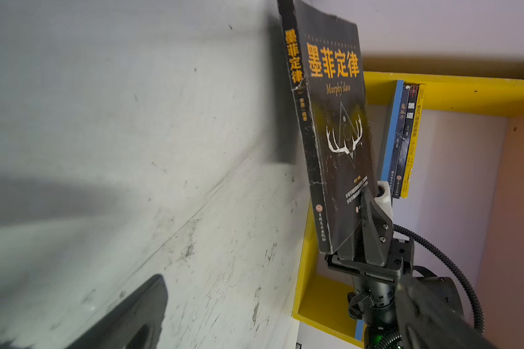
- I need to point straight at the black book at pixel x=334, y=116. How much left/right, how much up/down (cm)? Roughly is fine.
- Slide 5 centimetres right and 2 centimetres up.
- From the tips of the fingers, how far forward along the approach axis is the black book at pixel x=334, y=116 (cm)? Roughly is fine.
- 16 centimetres ahead.
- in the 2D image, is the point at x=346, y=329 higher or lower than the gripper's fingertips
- In the 2D image, the point at x=346, y=329 appears lower than the gripper's fingertips.
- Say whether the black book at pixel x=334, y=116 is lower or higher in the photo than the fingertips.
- The black book at pixel x=334, y=116 is higher in the photo.
